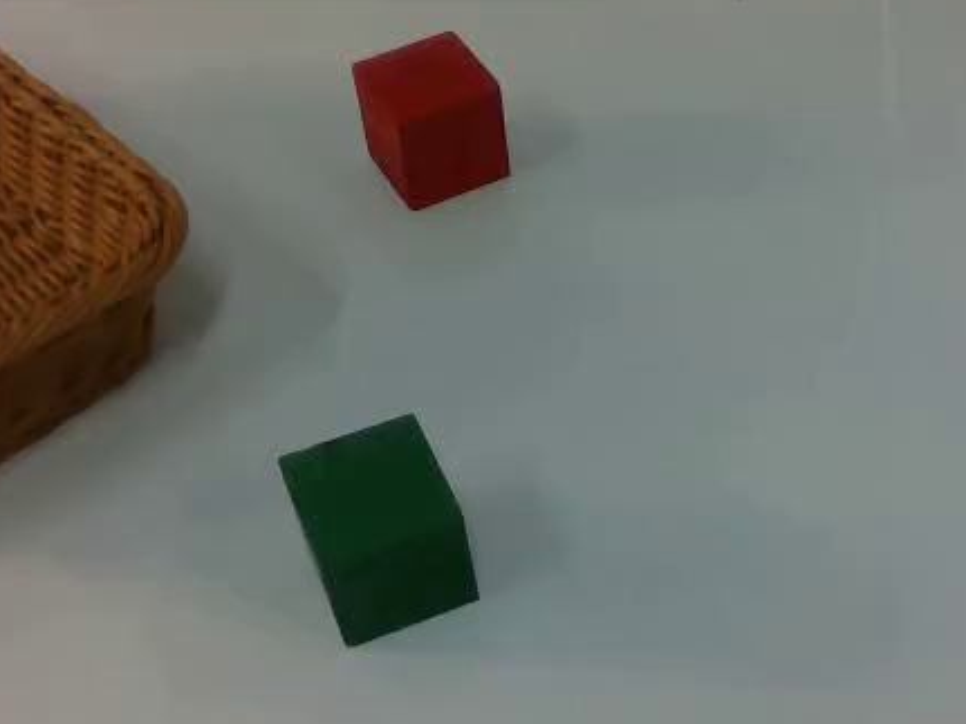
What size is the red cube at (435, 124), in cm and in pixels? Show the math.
Actual size ≈ 6.6 cm
Opposite edges: (408, 45), (459, 193)
Size in the image = √((459 - 408)² + (193 - 45)²) = 157 px
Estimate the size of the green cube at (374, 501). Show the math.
Actual size ≈ 6.8 cm
Opposite edges: (349, 433), (419, 622)
Size in the image = √((419 - 349)² + (622 - 433)²) = 202 px
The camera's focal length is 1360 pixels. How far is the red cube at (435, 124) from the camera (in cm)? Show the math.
Distance from the camera = focal length · actual size / size in the image = 1360 · 6.6 / 157 = 57.2 cm
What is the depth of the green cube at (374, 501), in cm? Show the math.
Distance from the camera = focal length · actual size / size in the image = 1360 · 6.8 / 202 = 45.8 cm
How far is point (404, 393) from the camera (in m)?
0.54
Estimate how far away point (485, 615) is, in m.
0.47
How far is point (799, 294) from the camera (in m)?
0.56
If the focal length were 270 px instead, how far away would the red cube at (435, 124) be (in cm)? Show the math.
Distance from the camera = focal length · actual size / size in the image = 270 · 6.6 / 157 = 11.4 cm
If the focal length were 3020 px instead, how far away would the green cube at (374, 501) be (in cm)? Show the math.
Distance from the camera = focal length · actual size / size in the image = 3020 · 6.8 / 202 = 101.7 cm
